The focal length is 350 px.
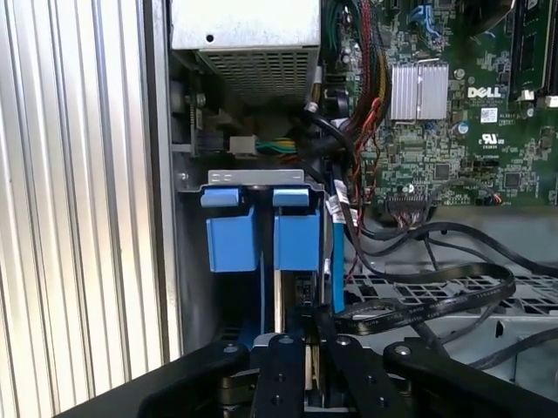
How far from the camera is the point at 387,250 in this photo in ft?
1.02

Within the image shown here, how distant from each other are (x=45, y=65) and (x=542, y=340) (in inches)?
17.01

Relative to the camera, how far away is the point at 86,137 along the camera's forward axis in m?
0.31

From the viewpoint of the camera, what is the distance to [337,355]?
9.9 centimetres

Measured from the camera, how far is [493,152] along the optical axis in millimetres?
286

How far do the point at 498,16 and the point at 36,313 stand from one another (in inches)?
17.93

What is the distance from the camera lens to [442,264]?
302mm

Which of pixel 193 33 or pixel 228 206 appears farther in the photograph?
pixel 228 206

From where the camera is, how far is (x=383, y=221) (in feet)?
0.99

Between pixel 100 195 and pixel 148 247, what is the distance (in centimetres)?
6.6

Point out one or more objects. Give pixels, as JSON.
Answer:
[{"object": "wire", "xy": [438, 305]}]

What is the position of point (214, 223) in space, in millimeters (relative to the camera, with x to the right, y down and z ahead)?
(-30, 5, 162)

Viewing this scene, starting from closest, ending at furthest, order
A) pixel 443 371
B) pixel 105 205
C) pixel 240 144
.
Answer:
1. pixel 443 371
2. pixel 240 144
3. pixel 105 205

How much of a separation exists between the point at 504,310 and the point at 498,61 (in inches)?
7.69

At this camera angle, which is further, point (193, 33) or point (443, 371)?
point (193, 33)

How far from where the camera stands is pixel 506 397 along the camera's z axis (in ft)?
0.25

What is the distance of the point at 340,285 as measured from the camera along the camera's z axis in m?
0.23

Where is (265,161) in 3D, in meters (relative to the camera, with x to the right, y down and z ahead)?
(-0.009, -0.036, 0.240)
